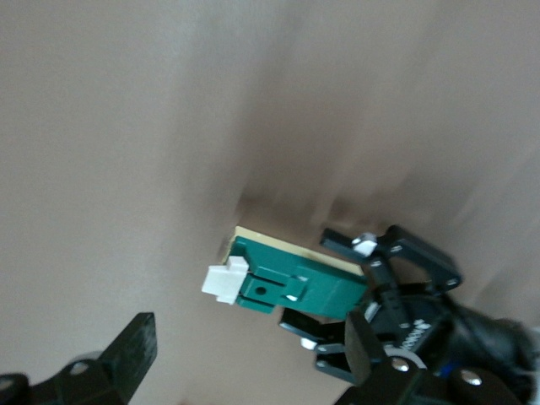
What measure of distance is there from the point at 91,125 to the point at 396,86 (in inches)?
8.71

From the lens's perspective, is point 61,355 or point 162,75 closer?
point 162,75

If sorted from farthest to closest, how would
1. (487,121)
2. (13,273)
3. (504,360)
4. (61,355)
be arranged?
(61,355), (13,273), (487,121), (504,360)

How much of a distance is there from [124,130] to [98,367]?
0.575 feet

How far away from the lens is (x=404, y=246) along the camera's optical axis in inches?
8.73

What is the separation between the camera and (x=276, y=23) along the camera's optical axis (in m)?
0.212

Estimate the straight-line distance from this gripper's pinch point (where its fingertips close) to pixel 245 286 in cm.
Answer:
8.4

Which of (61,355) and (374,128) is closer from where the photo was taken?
(374,128)

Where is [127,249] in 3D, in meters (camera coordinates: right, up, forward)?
(-0.123, -0.039, 0.278)

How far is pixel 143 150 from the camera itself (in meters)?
0.243

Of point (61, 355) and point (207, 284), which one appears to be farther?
point (61, 355)

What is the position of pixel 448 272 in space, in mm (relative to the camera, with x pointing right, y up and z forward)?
(121, -47, 222)

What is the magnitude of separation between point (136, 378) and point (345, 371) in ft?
0.619

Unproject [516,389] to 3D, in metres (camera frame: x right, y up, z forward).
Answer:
(0.155, -0.118, 0.206)

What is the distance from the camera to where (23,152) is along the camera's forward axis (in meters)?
0.239

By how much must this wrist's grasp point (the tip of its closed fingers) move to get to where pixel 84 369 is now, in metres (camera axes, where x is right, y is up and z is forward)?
(-0.049, 0.006, -0.060)

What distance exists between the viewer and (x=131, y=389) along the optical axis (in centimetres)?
12.4

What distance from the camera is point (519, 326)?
8.84 inches

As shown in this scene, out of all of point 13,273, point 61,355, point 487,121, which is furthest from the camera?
point 61,355

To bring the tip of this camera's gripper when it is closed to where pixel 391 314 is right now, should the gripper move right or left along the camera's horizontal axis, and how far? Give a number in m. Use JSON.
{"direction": "right", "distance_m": 0.095}

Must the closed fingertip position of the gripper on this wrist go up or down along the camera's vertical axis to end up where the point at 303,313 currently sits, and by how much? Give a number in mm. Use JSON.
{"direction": "down", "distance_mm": 35}

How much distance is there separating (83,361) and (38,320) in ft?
0.854

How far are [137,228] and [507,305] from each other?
0.365m

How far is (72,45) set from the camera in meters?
0.212

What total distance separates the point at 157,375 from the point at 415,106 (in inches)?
14.18

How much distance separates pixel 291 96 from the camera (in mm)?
233

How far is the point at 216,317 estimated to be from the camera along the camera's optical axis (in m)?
0.316
